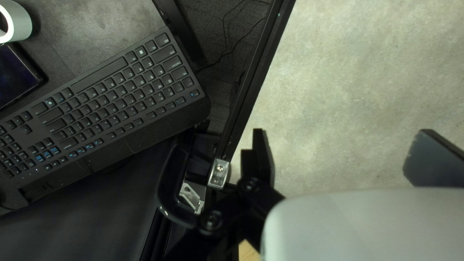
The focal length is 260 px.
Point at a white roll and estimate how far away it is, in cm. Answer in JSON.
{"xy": [13, 12], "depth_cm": 38.2}
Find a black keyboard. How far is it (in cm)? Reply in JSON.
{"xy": [141, 85], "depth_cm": 44.0}
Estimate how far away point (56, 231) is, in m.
0.645
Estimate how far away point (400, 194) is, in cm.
8.0
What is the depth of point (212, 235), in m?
0.092
